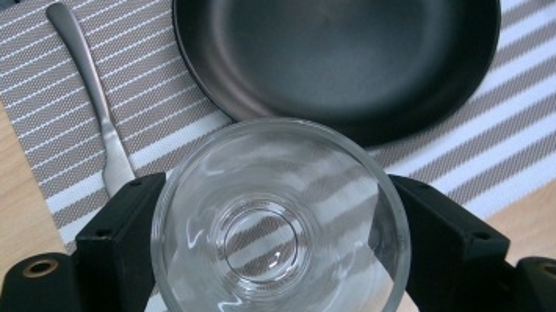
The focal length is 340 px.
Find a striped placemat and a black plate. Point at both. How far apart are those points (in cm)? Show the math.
Striped placemat: pixel (500, 149), depth ≈ 22.5 cm
Black plate: pixel (365, 65), depth ≈ 23.2 cm
Offset across the image ≈ 10.5 cm
Depth offset = 23.2 − 22.5 = 0.7 cm
Straight-line distance = √(offset across the image² + depth offset²) = √(10.5² + 0.7²) = 10.5 cm
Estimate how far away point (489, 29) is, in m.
0.21
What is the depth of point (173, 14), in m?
0.22
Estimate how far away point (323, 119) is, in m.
0.23
